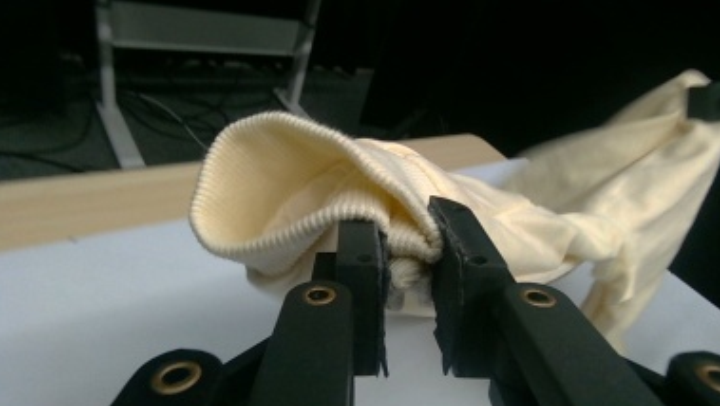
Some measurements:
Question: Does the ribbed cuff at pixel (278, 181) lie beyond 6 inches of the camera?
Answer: No

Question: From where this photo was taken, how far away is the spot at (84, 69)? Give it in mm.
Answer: Roughly 1604 millimetres.

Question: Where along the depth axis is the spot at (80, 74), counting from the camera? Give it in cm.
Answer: The spot at (80, 74) sits about 161 centimetres away.

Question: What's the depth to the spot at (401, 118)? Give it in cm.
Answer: It's 167 centimetres away.

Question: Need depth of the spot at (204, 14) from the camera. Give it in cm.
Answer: Maybe 146 centimetres.

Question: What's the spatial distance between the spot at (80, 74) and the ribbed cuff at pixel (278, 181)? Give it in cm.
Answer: My estimate is 190 centimetres.

